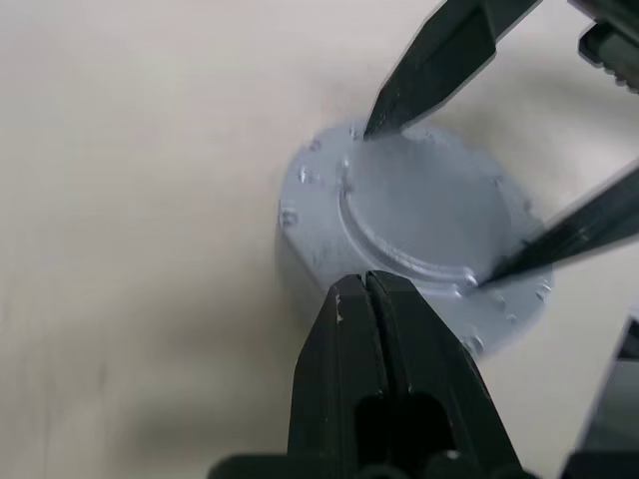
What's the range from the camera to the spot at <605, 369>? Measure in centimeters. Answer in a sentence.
From the lens, the spot at <605, 369> is about 14.5 centimeters away.

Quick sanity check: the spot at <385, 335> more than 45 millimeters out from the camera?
Yes

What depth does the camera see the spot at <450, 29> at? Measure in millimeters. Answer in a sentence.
Seen from the camera, the spot at <450, 29> lies at a depth of 116 millimeters.

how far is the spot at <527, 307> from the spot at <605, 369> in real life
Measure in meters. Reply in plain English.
Straight-line distance, the spot at <605, 369> to the spot at <527, 307>: 0.062 meters.

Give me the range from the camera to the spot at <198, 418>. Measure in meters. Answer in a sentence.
Seen from the camera, the spot at <198, 418> lies at a depth of 0.113 meters.

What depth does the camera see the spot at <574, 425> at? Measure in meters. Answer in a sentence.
The spot at <574, 425> lies at roughly 0.131 meters from the camera.

